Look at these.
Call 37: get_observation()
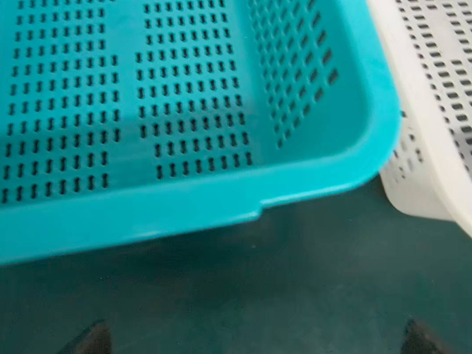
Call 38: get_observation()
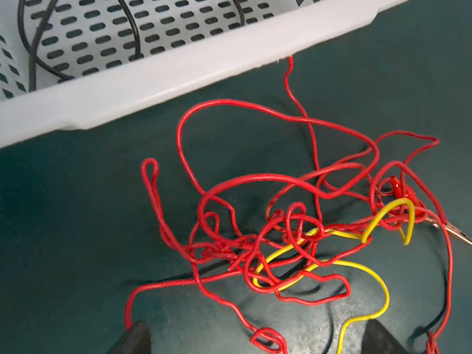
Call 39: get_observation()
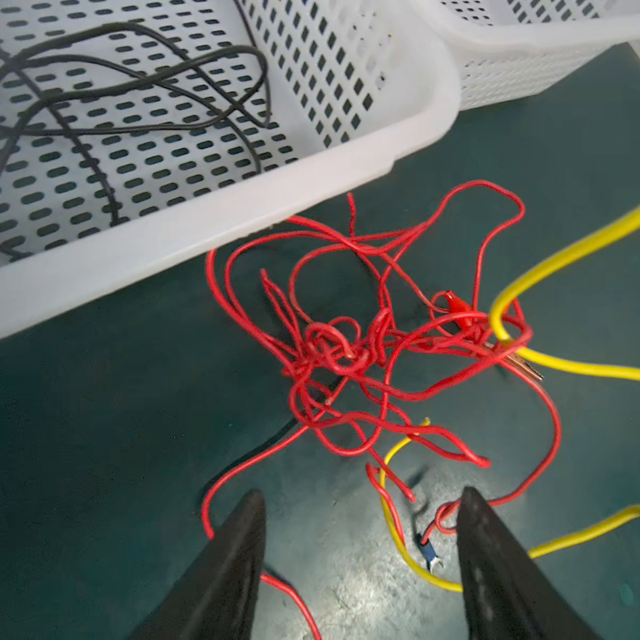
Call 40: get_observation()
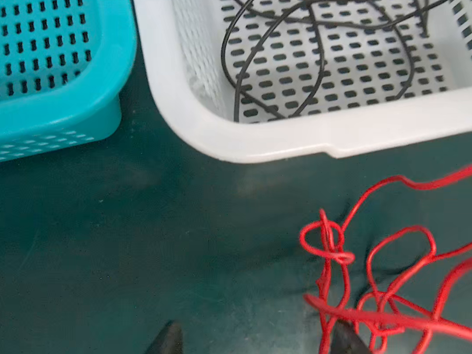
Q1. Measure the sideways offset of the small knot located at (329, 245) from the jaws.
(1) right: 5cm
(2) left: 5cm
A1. 1

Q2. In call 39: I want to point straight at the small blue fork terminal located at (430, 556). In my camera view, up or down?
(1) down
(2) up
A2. 1

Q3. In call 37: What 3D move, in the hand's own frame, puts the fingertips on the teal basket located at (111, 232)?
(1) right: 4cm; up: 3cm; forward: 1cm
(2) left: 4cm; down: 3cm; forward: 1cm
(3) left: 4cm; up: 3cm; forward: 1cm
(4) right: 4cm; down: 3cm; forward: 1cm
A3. 3

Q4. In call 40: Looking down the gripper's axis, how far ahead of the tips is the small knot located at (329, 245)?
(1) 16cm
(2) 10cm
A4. 2

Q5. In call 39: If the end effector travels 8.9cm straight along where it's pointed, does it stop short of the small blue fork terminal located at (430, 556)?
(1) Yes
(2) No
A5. 2

